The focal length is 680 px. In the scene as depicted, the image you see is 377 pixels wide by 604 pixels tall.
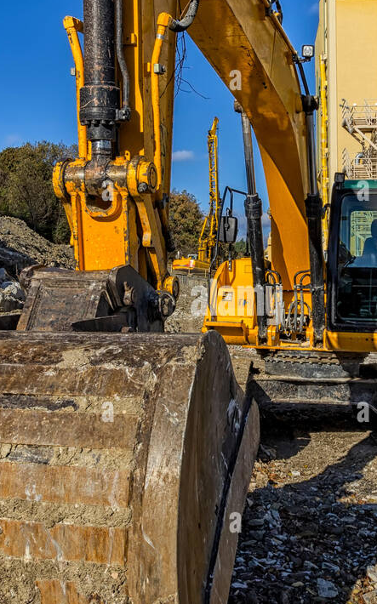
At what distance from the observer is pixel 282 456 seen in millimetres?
5715

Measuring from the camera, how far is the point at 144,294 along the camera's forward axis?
122 inches

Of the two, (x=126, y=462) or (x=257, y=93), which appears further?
(x=257, y=93)

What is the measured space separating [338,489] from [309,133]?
13.1 feet

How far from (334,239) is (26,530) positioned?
5.52 meters

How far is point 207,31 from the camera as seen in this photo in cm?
504

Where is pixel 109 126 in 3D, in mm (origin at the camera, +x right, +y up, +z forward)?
(-346, 775, 3088)

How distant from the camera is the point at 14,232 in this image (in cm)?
2363

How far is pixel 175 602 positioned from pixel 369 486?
3.58 meters

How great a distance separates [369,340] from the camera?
6.55 meters

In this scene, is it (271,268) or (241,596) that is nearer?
(241,596)

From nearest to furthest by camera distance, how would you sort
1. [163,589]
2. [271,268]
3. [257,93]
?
[163,589]
[257,93]
[271,268]

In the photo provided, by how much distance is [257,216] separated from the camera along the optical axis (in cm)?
748

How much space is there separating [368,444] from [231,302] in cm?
197

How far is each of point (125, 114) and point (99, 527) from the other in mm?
2010

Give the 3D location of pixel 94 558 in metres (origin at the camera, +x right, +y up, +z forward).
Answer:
(-0.23, -0.61, 1.61)

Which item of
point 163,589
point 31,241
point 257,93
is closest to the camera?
point 163,589

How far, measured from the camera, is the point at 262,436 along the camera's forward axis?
6342 millimetres

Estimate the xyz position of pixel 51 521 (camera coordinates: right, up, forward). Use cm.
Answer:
(-33, -54, 164)

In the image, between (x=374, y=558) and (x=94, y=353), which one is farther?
(x=374, y=558)

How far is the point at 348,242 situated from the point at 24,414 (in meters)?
5.46

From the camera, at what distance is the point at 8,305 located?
1165cm

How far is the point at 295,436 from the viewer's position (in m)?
6.34
